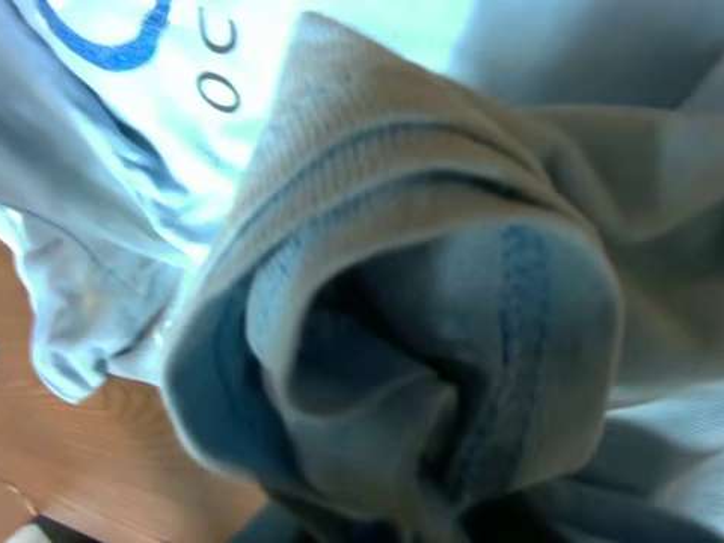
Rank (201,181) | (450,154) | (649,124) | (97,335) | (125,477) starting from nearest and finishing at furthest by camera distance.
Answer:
(450,154)
(649,124)
(201,181)
(97,335)
(125,477)

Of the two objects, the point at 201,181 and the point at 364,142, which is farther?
the point at 201,181

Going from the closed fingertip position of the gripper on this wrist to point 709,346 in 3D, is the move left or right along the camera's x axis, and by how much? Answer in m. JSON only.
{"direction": "right", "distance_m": 0.070}

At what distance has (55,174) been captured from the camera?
0.22 m

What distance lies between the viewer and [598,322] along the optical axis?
0.08 meters

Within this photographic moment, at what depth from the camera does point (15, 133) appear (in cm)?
21.6

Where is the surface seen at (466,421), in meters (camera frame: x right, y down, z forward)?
(0.018, 0.026, 0.085)

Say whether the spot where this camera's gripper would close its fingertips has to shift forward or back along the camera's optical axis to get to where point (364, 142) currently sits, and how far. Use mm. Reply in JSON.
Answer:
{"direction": "back", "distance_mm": 20}

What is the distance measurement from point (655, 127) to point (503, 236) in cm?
5.3

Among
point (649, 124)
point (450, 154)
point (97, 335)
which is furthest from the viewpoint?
point (97, 335)

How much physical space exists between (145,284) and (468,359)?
0.22m

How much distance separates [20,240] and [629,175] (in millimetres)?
349

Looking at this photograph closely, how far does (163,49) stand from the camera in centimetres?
15.9

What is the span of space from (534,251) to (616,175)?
0.04 m

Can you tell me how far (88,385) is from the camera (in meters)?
0.35

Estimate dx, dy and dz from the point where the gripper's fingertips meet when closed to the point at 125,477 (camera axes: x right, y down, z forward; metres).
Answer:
(-0.220, 0.153, 0.363)

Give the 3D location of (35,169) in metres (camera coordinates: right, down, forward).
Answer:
(-0.140, -0.044, 0.219)

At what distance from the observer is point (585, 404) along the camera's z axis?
0.09 m

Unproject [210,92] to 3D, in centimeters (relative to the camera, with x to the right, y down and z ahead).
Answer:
(-4.9, -5.8, 16.2)

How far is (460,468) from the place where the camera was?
81 mm

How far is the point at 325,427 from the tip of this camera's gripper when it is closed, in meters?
0.02

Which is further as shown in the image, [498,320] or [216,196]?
[216,196]

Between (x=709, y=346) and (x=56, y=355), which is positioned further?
(x=56, y=355)

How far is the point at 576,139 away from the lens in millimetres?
104

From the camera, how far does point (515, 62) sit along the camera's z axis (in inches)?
4.72

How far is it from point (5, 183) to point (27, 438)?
0.46 meters
